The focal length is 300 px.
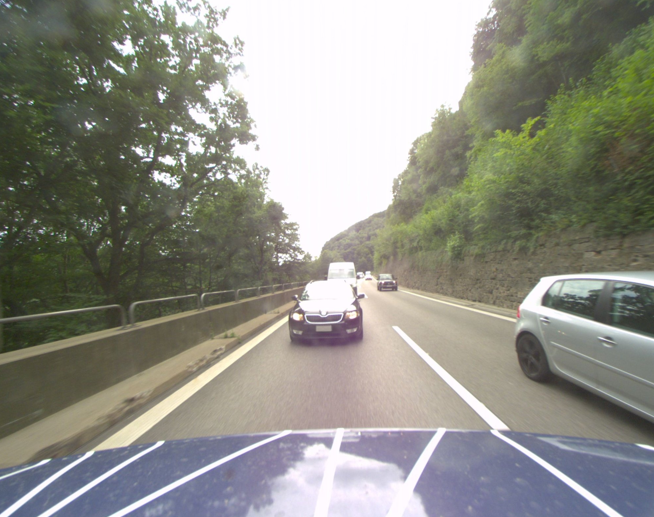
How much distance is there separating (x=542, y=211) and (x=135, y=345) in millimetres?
11686

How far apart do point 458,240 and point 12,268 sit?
1802 centimetres

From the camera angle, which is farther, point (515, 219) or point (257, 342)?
point (515, 219)

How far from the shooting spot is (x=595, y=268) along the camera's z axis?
7296 mm

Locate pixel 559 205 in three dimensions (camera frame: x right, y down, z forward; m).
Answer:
(7.42, -1.67, 9.32)

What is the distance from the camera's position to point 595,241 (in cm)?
746

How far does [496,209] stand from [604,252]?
5.31 meters

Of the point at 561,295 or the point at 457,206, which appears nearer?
the point at 561,295

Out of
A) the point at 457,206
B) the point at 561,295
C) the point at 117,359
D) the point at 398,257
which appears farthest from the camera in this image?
the point at 398,257

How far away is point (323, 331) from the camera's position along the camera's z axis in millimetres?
6376

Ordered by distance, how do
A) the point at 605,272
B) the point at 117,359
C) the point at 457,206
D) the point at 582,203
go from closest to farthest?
the point at 117,359 < the point at 605,272 < the point at 582,203 < the point at 457,206

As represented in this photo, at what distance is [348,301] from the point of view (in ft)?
31.4

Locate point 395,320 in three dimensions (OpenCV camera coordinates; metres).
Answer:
(2.44, 2.22, 10.40)

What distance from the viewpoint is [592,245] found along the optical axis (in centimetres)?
760

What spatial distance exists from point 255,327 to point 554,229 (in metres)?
9.96

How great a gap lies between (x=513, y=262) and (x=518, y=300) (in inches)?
314

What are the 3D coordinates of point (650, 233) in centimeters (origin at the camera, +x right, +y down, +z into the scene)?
(693, -53, 612)

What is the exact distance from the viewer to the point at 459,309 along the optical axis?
1259 centimetres

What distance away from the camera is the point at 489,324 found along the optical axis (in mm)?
4878

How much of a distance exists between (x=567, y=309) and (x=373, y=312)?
28.5 feet

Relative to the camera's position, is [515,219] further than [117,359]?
Yes

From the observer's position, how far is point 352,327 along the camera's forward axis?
7961 mm

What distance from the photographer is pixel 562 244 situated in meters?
8.75
